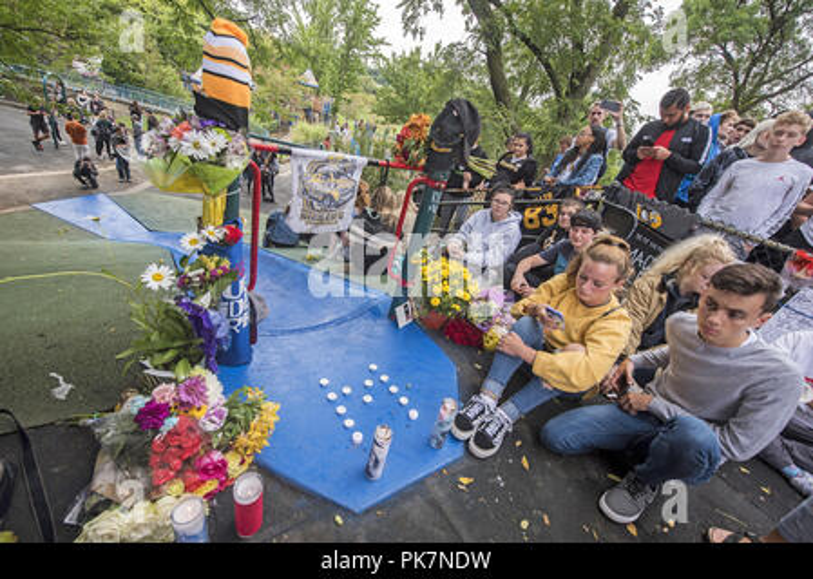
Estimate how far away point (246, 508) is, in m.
1.51
